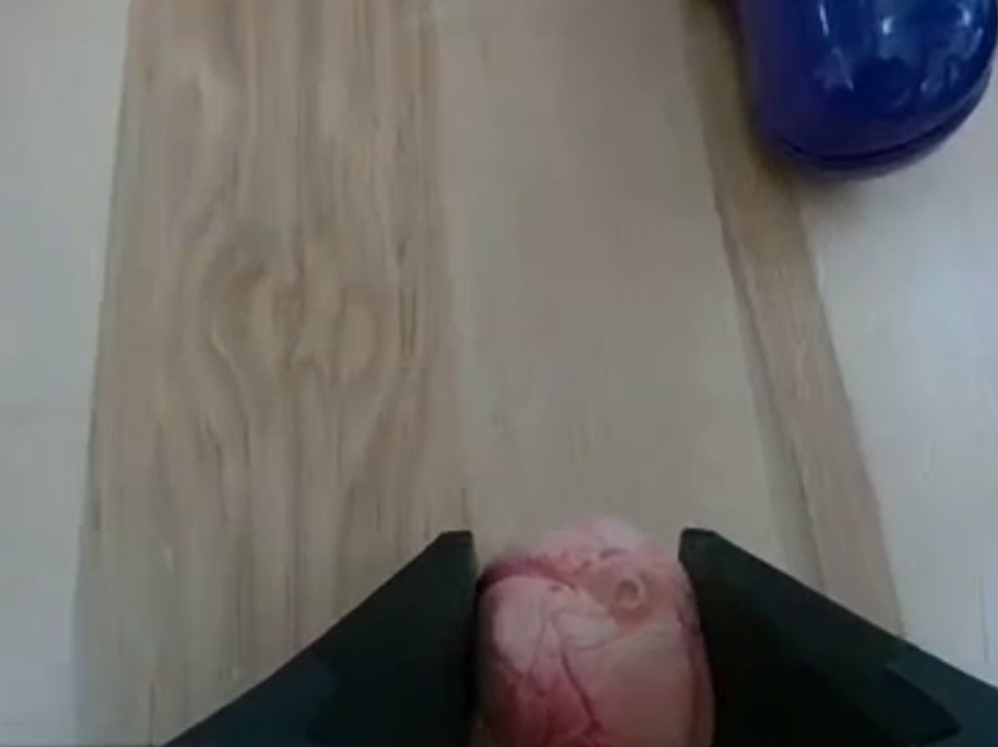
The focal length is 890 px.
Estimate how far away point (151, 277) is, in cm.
11.9
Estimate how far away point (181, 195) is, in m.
0.124
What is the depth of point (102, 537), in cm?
10.7
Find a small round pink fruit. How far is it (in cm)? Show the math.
Location: (594, 652)
Edge pixels: (481, 674), (704, 652)
Size in pixels = √((704 − 481)² + (674 − 652)²) = 224 px
Real size ≈ 2.4 cm
Distance from the camera = focal length × real size ÷ size in pixels = 890 × 2.4 ÷ 224 = 9.5 cm
